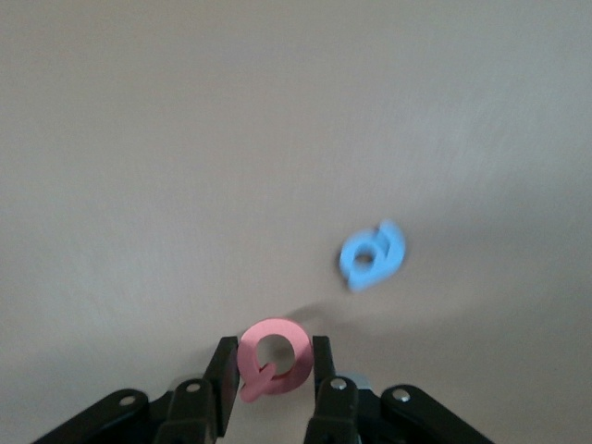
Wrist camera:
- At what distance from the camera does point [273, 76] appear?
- About 0.202 meters
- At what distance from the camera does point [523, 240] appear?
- About 0.190 meters
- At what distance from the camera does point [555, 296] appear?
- About 0.187 meters
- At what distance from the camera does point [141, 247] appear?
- About 0.195 meters
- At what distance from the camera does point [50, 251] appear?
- About 0.197 meters
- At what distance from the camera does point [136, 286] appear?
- About 0.194 meters
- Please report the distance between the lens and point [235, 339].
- About 0.156 meters
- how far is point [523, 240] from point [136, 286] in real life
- About 0.210 meters
